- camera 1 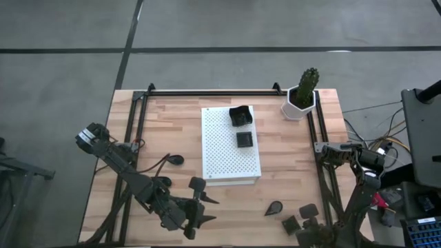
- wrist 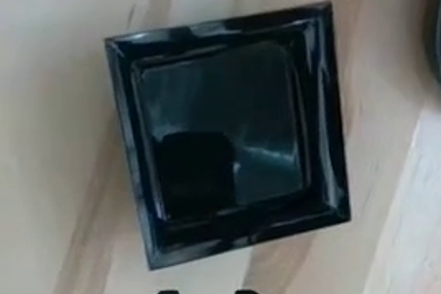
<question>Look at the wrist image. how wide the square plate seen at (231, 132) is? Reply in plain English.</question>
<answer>6.0 centimeters</answer>
